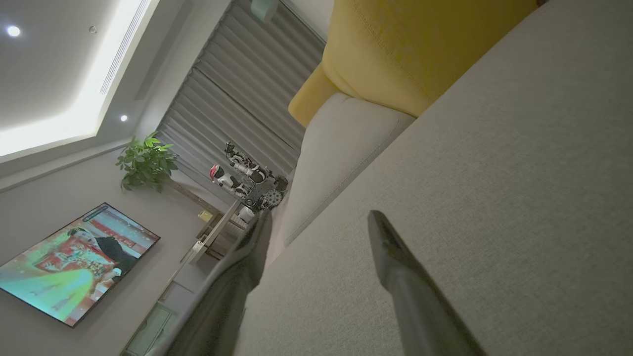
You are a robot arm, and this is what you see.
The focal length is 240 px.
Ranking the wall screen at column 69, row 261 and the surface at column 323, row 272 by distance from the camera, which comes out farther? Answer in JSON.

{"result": "wall screen at column 69, row 261"}

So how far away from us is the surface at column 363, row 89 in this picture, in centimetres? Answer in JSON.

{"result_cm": 108.1}

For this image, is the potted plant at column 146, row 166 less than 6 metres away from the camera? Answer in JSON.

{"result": true}

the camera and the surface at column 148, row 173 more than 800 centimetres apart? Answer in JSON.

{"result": false}

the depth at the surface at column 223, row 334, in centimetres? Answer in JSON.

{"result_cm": 6.7}

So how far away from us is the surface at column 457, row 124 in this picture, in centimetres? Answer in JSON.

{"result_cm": 32.3}

